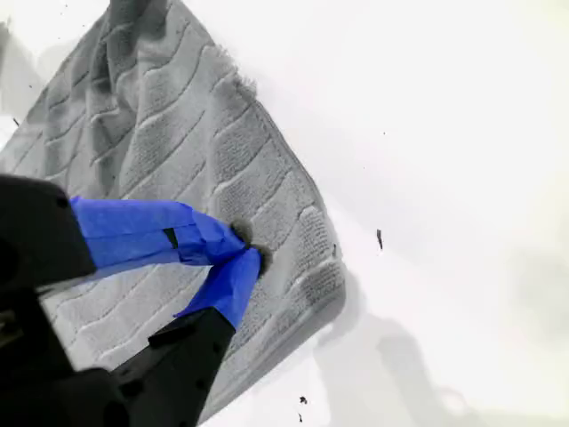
Report the point-to-point distance between the point at (468, 387) and the point at (505, 215). Use millimeters. Answer: approx. 68 millimetres
Distance from the point at (506, 270) to the point at (416, 386)? Use millimeters. Answer: approx. 61 millimetres
Depth of the point at (555, 68) from the viewer? Use millimeters. Answer: approx. 139 millimetres
Camera-to-point at (416, 386) range? Use millimeters. Answer: approx. 169 millimetres
Give me the range from the camera to the point at (468, 387). Use millimeters. Answer: approx. 156 millimetres
quick q: the point at (329, 54) under 100 millimetres from the cam? (yes/no) Answer: no
Find the distance between the point at (505, 215) and the camera. Use millimeters. Answer: approx. 147 millimetres
I'm checking: the point at (506, 270) further than 300 millimetres from the camera? (yes/no) Answer: no
